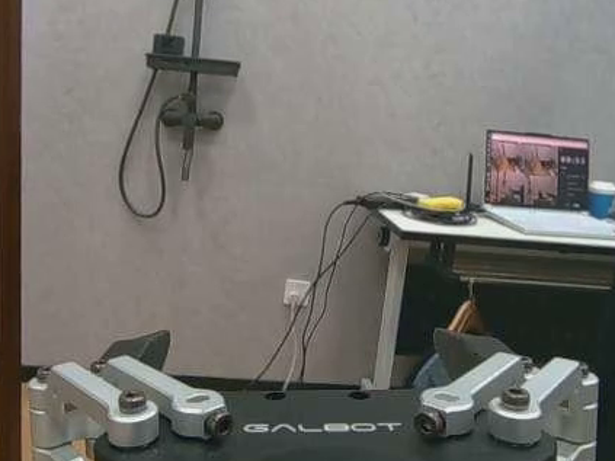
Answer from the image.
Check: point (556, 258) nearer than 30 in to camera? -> No.
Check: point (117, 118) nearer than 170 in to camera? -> Yes.
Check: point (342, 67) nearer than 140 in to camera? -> Yes.
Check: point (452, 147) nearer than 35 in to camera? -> No.
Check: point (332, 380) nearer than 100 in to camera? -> Yes.
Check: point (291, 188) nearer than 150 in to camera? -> Yes.
